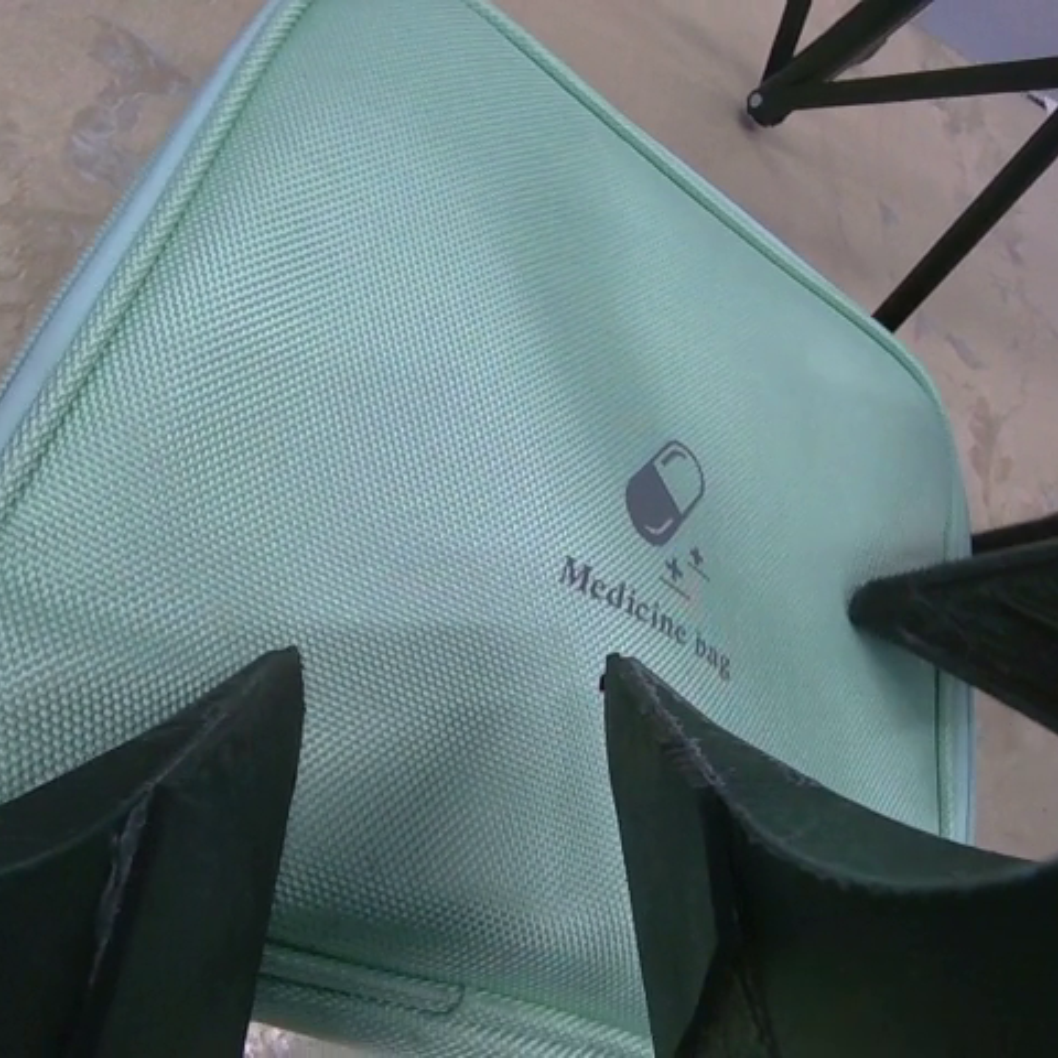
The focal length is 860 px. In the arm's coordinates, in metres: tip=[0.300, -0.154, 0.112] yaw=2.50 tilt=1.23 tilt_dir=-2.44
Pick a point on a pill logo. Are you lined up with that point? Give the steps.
Pill logo: pixel (666, 490)
Going straight down, the gripper lands at: (413, 687)
Offset right in the image ≈ 0.069 m
Offset up in the image ≈ 0.054 m
Image right, in the arm's axes = (cos(yaw), sin(yaw)) = (cos(2.50), sin(2.50)) = (-0.801, 0.598)
Image up, in the arm's axes = (-sin(yaw), cos(yaw)) = (-0.598, -0.801)
Move = offset right × image right + offset up × image up = 0.069 × (-0.801, 0.598) + 0.054 × (-0.598, -0.801) = (-0.088, -0.002) m
New position = tip + move = (0.300, -0.154) + (-0.088, -0.002) = (0.212, -0.156) m
Length of the move = √((-0.088)² + (-0.002)²) = 0.088 m
Lined up (within 0.02 m)? 0.088 ≥ 0.02, so no
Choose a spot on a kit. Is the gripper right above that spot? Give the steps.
Kit: pixel (439, 397)
Going straight down, the gripper lands at: (413, 687)
Offset right in the image ≈ 0.004 m
Offset up in the image ≈ 0.060 m
Image right, in the arm's axes = (cos(yaw), sin(yaw)) = (cos(2.50), sin(2.50)) = (-0.801, 0.598)
Image up, in the arm's axes = (-sin(yaw), cos(yaw)) = (-0.598, -0.801)
Move = offset right × image right + offset up × image up = 0.004 × (-0.801, 0.598) + 0.060 × (-0.598, -0.801) = (-0.039, -0.046) m
New position = tip + move = (0.300, -0.154) + (-0.039, -0.046) = (0.261, -0.200) m
Length of the move = √((-0.039)² + (-0.046)²) = 0.060 m
Lined up (within 0.02 m)? 0.060 ≥ 0.02, so no
